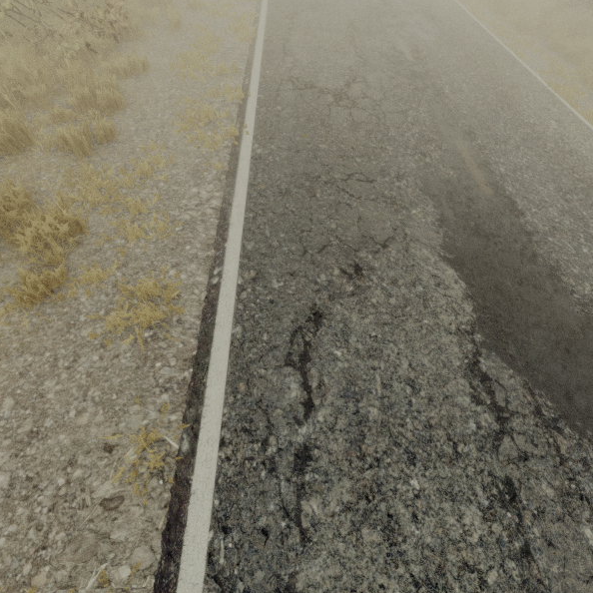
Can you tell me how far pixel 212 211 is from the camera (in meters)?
4.23

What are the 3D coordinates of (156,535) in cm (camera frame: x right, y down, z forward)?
(-99, 169, 230)

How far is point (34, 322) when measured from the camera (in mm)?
3136

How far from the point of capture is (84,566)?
219 centimetres

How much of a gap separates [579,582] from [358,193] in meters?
4.23

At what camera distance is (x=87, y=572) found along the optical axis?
7.13 ft

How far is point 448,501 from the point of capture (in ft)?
7.96

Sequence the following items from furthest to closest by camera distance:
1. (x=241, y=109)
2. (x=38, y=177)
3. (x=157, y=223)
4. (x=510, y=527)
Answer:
(x=241, y=109), (x=38, y=177), (x=157, y=223), (x=510, y=527)

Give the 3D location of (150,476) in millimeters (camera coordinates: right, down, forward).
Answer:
(-1130, 1391, 2495)

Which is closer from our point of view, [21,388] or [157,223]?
[21,388]

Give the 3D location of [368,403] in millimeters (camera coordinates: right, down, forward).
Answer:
(632, 935, 2802)

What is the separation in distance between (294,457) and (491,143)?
6.18 meters

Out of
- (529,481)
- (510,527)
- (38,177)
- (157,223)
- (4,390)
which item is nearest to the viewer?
(510,527)

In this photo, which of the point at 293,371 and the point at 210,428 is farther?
the point at 293,371

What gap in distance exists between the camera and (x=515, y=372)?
308 cm

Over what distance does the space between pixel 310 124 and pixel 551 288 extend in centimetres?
433

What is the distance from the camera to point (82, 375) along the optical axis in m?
2.90

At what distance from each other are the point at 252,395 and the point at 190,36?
8948 millimetres

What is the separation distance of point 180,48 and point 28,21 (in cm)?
289

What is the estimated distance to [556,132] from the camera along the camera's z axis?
6.34m

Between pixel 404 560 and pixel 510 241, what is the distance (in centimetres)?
381

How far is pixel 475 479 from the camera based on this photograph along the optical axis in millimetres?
2523

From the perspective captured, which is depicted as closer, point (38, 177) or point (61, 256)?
point (61, 256)
